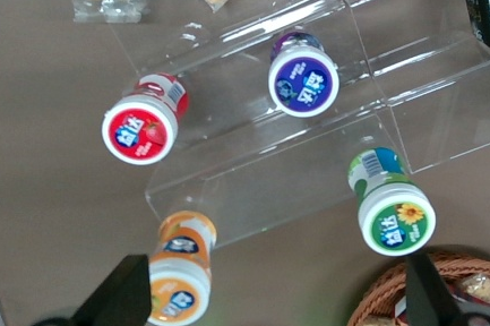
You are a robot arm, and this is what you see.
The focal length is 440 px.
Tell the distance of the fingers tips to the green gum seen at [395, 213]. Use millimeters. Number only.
177
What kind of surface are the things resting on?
They are on a plain, smooth grey-brown surface.
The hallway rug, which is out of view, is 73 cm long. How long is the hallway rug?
73 cm
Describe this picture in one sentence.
Four small white containers with red, purple, green and orange labels lie on and around a clear plastic piece, with a woven basket in the bottom right corner and dark gripper fingers at the bottom edge.
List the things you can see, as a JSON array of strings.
["container with red label", "container with purple label", "container with green label", "container with orange label", "clear plastic piece", "woven basket", "clear plastic packet", "black gripper fingers"]
